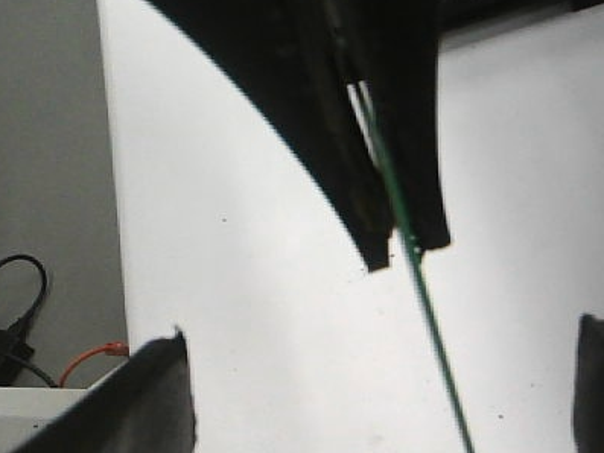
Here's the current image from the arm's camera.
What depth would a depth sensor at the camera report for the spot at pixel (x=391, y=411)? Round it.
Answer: 34 centimetres
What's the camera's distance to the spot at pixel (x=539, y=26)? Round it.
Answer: 41 centimetres
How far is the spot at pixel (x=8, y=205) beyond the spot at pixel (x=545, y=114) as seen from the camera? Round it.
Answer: 109 centimetres
